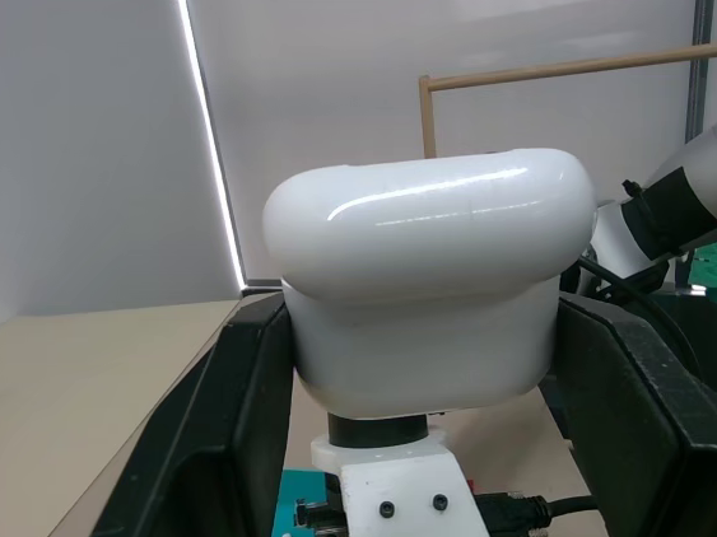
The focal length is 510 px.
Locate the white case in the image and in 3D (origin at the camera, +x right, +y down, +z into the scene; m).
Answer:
(431, 275), at (0.011, 0.001, 0.077)

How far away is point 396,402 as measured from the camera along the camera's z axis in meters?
0.10

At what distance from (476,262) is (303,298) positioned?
0.100 feet

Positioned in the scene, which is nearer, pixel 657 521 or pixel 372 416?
pixel 657 521

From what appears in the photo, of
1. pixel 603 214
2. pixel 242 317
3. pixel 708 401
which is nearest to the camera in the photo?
pixel 708 401

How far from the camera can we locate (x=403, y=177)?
7.9cm

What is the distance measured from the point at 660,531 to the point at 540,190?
5.0cm

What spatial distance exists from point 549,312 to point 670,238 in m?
0.28

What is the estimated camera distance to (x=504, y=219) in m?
0.07

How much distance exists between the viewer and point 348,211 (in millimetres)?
75

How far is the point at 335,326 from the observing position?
8.8 centimetres

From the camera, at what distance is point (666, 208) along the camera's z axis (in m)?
0.31

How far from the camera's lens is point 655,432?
0.06 metres

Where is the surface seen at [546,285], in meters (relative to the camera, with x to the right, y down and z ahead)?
(0.033, 0.003, 0.086)

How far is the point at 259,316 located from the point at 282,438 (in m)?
0.02

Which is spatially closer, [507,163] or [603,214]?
[507,163]

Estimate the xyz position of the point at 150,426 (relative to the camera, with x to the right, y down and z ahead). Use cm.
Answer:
(-2.6, 2.0, 6.4)

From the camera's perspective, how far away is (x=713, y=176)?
285 millimetres
